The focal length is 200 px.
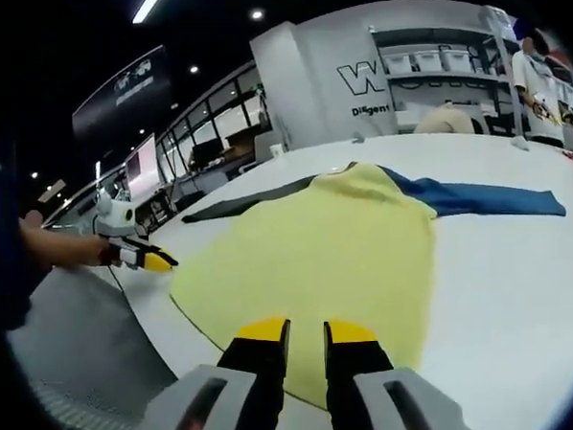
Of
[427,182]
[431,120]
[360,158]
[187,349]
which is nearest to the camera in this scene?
[187,349]

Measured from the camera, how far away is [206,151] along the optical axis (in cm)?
294.7

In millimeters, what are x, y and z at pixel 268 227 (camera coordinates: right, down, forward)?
(-30, 21, 348)

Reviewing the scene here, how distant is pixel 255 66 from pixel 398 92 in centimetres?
268.4

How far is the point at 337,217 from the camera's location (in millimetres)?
301

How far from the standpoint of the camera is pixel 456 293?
0.392 ft

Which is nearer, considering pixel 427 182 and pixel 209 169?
pixel 427 182

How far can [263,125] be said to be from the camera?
8.848 ft

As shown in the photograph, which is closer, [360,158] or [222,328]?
[222,328]

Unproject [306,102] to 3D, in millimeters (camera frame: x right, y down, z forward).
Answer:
(241, -1509, 2408)

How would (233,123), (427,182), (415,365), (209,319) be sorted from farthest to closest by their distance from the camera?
(233,123) > (427,182) > (209,319) > (415,365)

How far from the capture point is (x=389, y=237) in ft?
0.715

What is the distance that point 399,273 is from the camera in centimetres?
16.5

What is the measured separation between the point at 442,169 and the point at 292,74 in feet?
8.730

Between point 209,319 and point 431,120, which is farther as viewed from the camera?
point 431,120

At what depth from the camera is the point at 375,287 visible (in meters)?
0.163

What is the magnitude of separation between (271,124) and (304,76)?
0.831 m

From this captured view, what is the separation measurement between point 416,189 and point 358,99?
260.9 centimetres

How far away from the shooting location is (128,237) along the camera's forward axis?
0.308 metres

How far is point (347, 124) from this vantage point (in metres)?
2.524

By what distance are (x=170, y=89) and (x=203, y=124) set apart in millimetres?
1424

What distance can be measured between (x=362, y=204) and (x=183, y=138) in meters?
6.076

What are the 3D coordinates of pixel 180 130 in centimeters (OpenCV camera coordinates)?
(-310.6, -249.6, 496.6)
